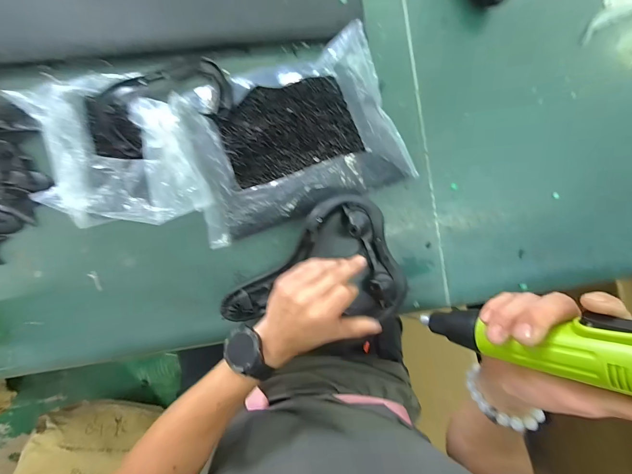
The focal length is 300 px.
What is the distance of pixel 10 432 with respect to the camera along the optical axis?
1.082 meters

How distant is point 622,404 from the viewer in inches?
7.79

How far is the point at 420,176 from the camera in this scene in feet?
1.486

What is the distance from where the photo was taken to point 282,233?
18.46 inches

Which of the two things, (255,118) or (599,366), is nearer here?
(599,366)

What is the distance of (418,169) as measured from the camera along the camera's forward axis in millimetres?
454

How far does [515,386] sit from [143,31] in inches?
25.03

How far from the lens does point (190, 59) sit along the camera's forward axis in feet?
1.479

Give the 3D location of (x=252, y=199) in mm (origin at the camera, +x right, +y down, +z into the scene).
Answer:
(-91, -54, 429)

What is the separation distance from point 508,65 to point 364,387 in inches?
23.27

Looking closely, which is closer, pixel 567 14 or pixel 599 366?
pixel 599 366

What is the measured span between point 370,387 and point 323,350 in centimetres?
9.3

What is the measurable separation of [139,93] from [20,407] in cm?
132.3

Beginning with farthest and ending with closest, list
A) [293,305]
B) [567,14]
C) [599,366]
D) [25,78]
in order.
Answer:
[567,14]
[25,78]
[293,305]
[599,366]

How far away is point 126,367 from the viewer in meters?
1.113

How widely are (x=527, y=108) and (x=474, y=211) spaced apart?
0.205 m

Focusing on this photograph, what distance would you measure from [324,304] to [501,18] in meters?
0.562

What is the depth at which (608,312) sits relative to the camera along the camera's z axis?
0.196 metres

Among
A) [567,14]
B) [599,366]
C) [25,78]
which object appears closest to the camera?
[599,366]

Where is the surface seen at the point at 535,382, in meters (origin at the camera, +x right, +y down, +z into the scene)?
(0.177, 0.118, 0.244)

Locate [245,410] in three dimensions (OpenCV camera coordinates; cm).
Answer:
(-10.2, 25.1, 43.4)

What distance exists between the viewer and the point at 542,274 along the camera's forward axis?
0.471 m

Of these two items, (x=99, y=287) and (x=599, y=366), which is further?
(x=99, y=287)
